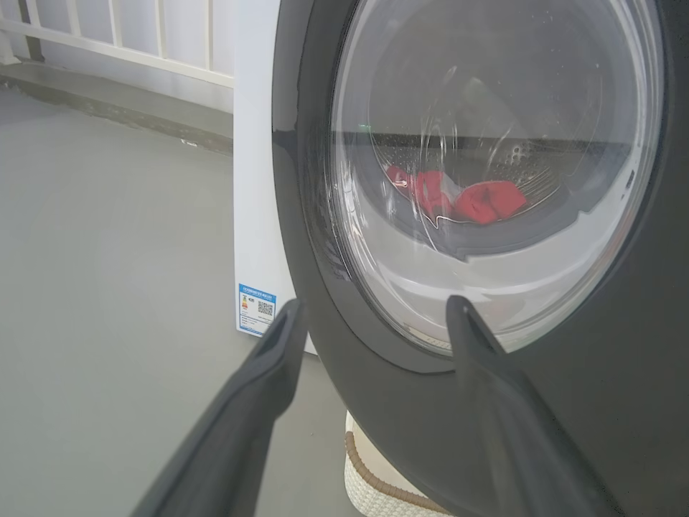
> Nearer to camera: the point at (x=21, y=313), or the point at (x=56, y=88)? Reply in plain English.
Comparing how far the point at (x=21, y=313) and the point at (x=56, y=88) are from the camera, the nearer is the point at (x=21, y=313).
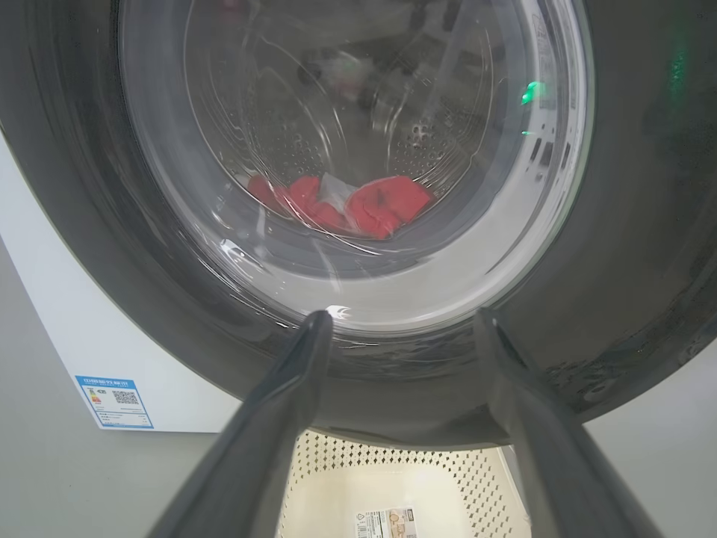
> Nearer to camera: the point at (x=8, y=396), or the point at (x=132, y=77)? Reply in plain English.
Comparing how far the point at (x=8, y=396) and the point at (x=132, y=77) are from the camera, the nearer is the point at (x=132, y=77).
